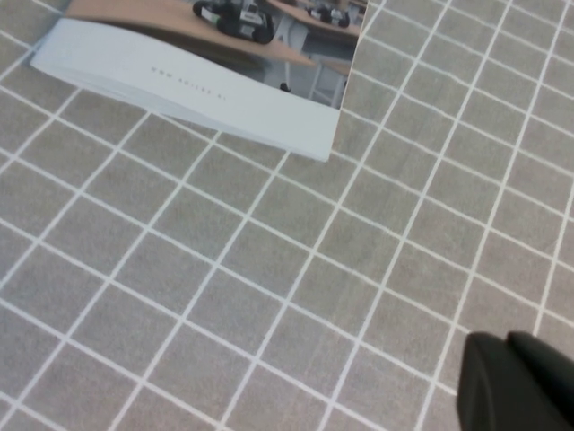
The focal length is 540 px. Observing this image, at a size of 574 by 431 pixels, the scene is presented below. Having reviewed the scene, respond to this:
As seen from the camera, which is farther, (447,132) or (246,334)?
(447,132)

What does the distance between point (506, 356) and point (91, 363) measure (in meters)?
0.246

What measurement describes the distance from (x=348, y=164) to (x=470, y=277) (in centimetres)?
11.1

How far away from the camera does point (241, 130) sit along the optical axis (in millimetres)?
373

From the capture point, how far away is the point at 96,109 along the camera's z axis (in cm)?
36.7

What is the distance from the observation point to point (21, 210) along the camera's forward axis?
1.072ft

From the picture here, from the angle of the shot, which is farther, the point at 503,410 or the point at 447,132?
the point at 447,132

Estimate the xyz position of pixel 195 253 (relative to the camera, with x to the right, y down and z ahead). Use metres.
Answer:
(-0.054, 0.016, 0.332)

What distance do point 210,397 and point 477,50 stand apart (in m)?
0.346

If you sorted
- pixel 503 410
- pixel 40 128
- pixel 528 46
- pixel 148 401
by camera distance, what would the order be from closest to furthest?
pixel 503 410
pixel 148 401
pixel 40 128
pixel 528 46

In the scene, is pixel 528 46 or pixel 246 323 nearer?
pixel 246 323

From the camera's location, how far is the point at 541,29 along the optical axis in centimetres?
47.7

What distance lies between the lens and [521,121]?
0.423 meters

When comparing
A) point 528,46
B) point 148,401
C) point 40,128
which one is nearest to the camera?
point 148,401

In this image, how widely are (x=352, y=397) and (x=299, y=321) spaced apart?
0.052 m

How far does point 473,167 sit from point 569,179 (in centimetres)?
7.4

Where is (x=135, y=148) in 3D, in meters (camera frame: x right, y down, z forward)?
(-0.098, -0.052, 0.358)

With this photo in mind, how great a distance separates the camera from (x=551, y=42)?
47.1 cm

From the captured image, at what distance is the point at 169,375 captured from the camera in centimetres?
29.8

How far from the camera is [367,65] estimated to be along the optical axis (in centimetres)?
42.5

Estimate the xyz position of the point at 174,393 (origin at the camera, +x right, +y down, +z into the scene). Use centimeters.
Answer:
(-5.9, 8.9, 29.4)

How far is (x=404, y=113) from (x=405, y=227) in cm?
9.7

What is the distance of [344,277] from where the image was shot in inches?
13.40
